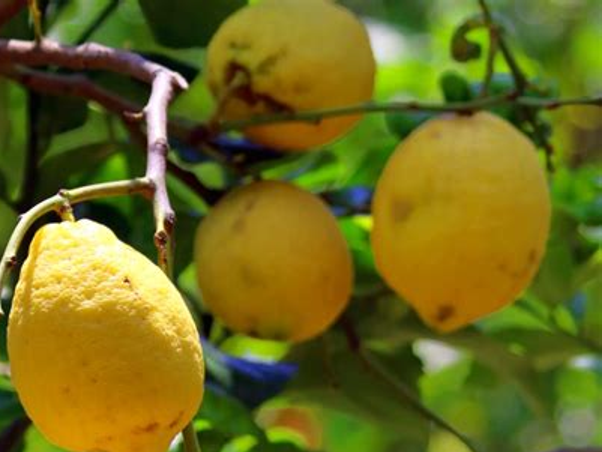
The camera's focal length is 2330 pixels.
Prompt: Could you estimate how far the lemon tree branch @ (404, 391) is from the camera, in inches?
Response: 42.9 inches

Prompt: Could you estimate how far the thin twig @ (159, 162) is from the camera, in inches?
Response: 32.1 inches

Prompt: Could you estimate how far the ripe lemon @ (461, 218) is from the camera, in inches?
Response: 37.7 inches

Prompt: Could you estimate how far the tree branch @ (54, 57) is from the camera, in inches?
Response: 38.4 inches

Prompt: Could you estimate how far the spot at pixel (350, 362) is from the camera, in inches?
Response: 44.9 inches

